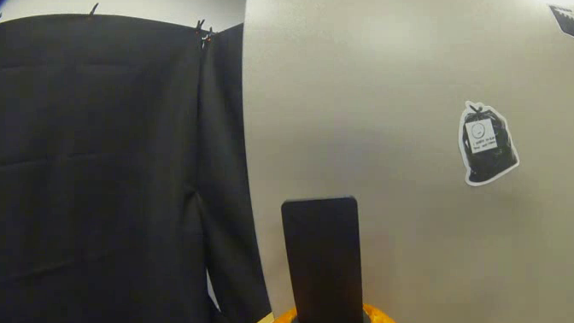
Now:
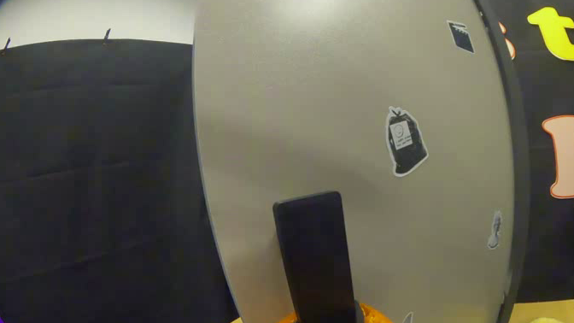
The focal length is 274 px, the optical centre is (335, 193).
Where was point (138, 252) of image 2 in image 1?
[112, 256]
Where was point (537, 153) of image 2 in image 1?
hidden
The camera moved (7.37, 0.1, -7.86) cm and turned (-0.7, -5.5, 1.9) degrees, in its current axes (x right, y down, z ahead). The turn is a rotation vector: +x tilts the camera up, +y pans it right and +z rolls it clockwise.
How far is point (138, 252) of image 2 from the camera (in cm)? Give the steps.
Match in image 1: (112, 256)
Lens distortion: too large to triangulate
Depth ≈ 84.7 cm
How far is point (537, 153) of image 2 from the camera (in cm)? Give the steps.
Match in image 1: hidden, so can't triangulate
Depth ≈ 67.2 cm
